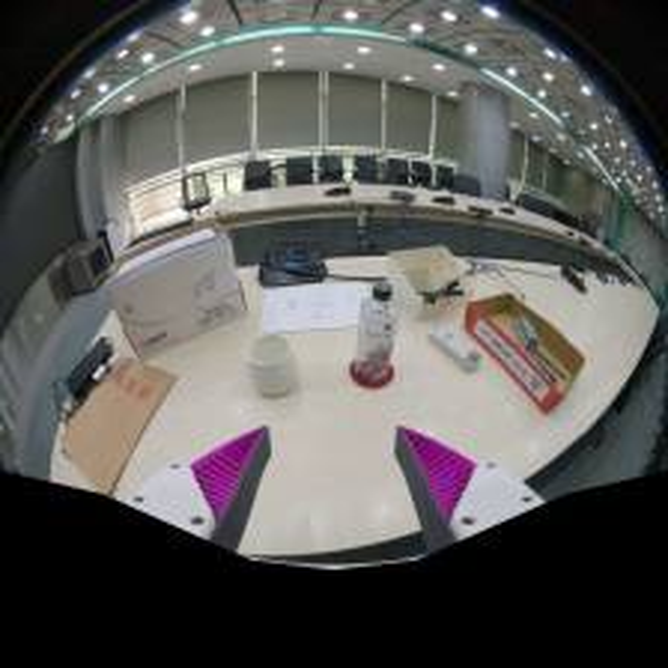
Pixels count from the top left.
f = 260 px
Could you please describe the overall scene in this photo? The photo shows a meeting room with pale tables, a row of dark chairs and window blinds at the back, seen through a wide-angle lens. Various items such as boxes, papers, a cup and a bottle are spread over the nearest table. Two gripper fingers reach in from the bottom of the view.
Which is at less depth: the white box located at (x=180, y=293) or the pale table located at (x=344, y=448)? the pale table
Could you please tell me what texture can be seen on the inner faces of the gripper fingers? They have a ribbed texture of parallel ridges.
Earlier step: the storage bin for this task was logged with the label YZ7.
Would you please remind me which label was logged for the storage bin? The label was YZ7.
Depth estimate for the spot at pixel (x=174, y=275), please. 18.5 inches
